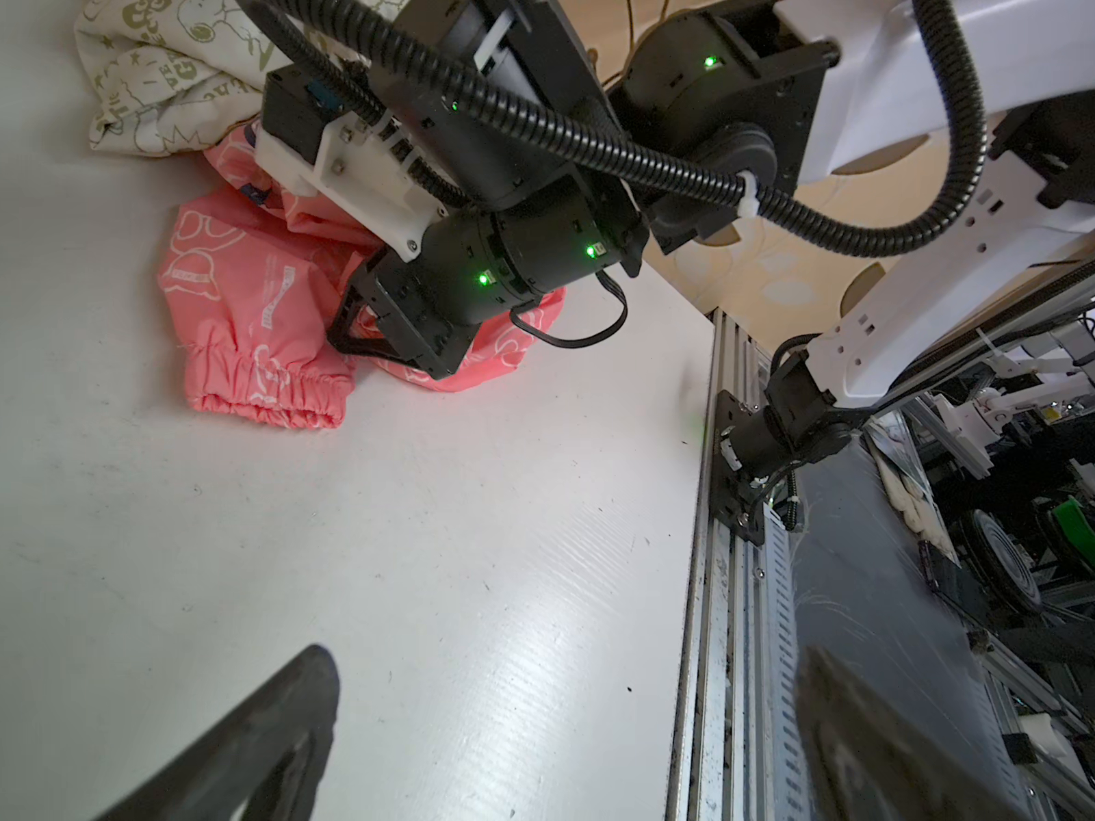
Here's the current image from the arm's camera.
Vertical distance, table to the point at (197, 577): 0.00 m
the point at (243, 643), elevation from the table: 0.00 m
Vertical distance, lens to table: 0.27 m
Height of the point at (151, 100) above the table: 0.05 m
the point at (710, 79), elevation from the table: 0.25 m
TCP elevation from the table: 0.18 m
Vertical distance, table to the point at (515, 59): 0.22 m
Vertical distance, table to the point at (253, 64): 0.09 m
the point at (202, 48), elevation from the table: 0.08 m
